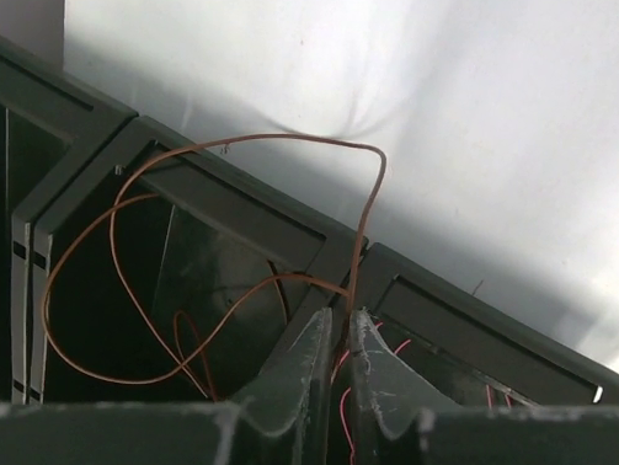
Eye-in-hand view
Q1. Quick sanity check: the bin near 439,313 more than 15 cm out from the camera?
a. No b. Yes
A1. b

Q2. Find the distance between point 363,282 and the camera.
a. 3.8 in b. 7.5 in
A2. b

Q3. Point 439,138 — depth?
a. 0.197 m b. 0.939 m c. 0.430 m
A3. a

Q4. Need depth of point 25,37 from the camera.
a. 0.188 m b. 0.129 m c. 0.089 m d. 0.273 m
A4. d

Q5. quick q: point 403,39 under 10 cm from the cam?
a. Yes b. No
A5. b

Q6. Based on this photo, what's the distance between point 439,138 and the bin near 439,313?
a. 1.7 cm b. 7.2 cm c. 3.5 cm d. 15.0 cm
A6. b

